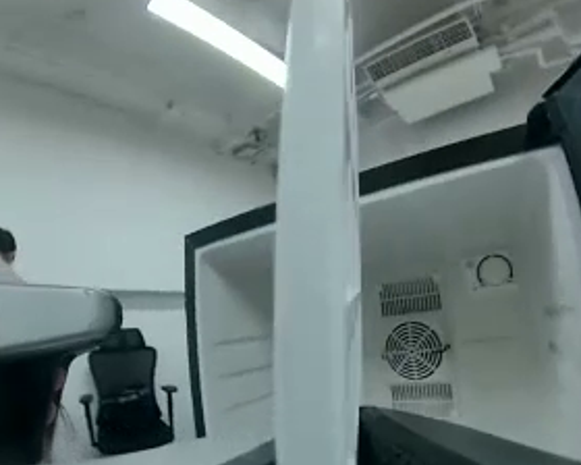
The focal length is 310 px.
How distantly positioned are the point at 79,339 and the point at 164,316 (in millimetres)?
2806

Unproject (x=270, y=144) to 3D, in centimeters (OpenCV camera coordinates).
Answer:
(-22.5, -94.7, 338.6)

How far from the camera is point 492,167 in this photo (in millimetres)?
189

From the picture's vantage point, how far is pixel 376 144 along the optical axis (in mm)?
3058

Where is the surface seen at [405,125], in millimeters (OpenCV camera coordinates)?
(1079, -1060, 2840)

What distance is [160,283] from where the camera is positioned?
2.677 metres

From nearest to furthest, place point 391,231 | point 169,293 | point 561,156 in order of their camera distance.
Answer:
point 561,156 → point 391,231 → point 169,293

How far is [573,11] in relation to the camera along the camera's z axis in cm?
146.7

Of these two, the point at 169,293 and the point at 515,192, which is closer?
the point at 515,192

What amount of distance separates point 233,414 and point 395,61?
2472 mm

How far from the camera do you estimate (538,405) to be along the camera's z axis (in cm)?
26.9

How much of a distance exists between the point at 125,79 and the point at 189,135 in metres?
0.865

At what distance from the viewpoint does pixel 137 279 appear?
2.557 m

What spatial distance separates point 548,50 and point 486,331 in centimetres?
253.4

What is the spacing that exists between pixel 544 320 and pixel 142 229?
288.8cm

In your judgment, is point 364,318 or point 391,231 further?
point 364,318

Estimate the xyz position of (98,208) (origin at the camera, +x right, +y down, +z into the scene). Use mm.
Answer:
(-1579, -212, 2490)

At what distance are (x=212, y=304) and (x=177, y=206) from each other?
278.5 cm

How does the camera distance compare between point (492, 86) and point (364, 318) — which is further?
point (492, 86)

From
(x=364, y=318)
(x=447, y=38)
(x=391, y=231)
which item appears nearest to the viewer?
(x=391, y=231)

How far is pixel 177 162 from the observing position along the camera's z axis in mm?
3076

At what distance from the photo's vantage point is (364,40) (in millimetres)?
2461

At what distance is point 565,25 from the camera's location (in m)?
1.505
